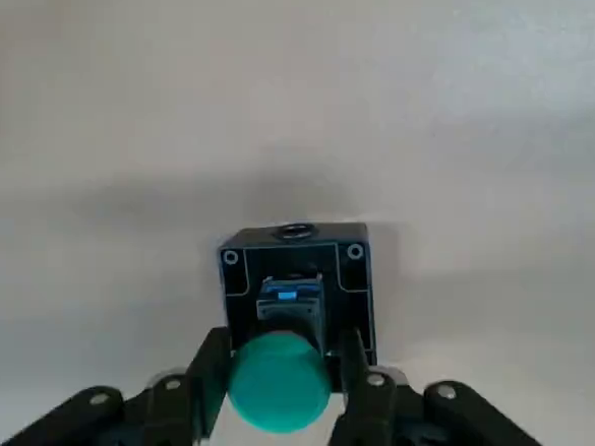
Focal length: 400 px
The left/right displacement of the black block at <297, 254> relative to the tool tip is 0.003 meters to the right.
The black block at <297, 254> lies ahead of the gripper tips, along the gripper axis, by 0.027 meters.
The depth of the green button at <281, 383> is 0.133 meters.
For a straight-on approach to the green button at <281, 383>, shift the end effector 0.001 meters to the left and 0.003 meters down.
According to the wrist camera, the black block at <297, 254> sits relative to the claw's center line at 0.029 meters up.
